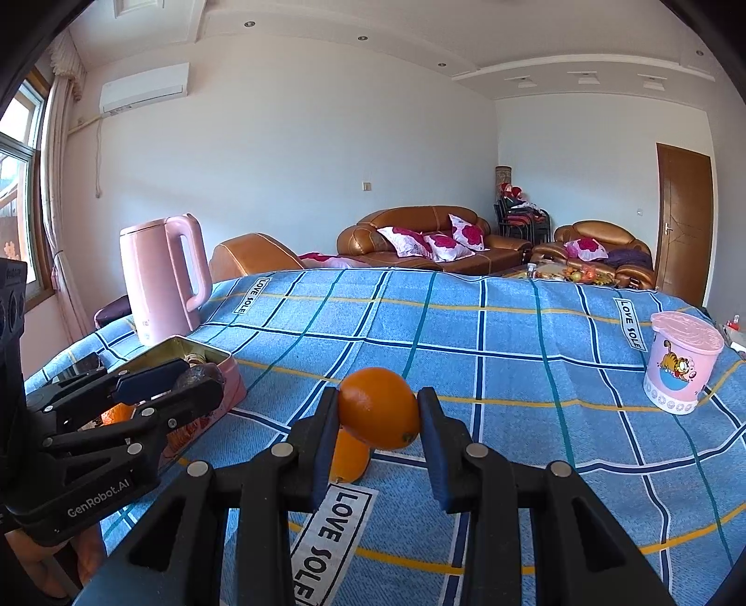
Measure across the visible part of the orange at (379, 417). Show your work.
True span ≈ 3.5 cm
Edges: (376, 367), (381, 449)
Span in pixels = √((381 − 376)² + (449 − 367)²) = 82 px
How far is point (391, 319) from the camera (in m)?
0.38
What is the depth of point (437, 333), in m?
0.35
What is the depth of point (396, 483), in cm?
17.6
